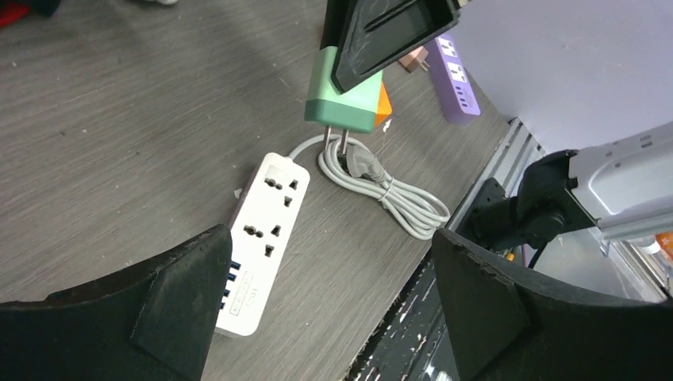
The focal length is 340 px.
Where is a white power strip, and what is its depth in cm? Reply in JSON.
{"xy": [272, 198], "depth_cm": 30.5}
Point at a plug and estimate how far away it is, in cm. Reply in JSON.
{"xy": [417, 63], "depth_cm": 52.3}
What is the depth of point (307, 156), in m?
0.379
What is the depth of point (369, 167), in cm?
39.5
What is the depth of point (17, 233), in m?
0.232
